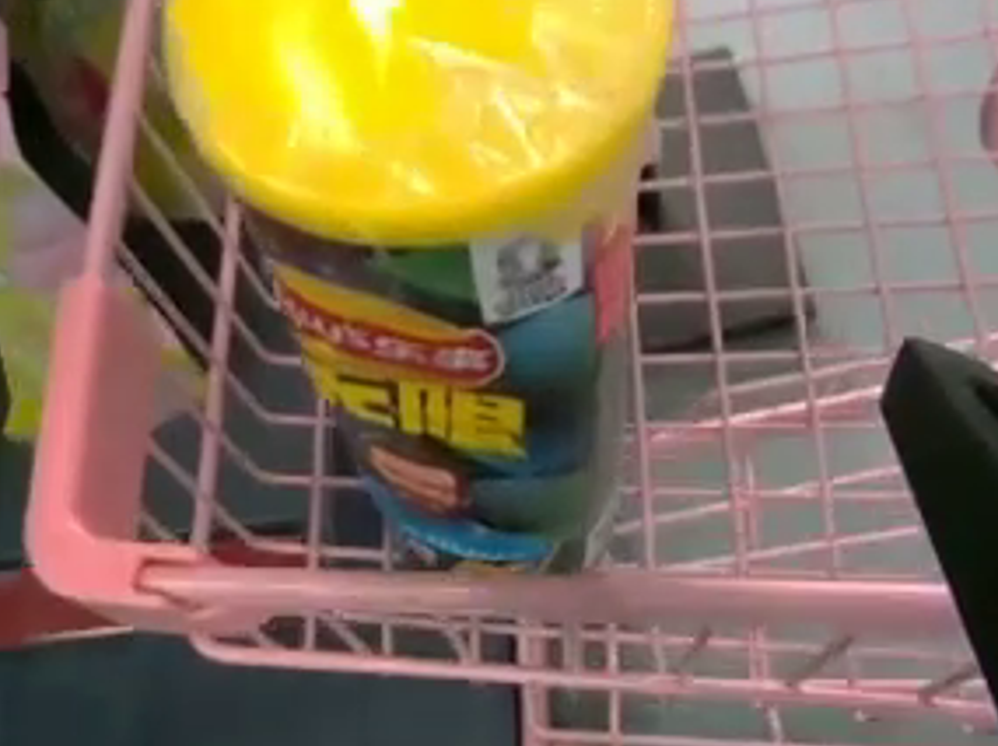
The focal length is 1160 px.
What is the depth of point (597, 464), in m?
0.241
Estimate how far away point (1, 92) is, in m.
0.357
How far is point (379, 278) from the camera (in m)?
0.161
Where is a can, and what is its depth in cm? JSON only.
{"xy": [428, 169], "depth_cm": 14.1}
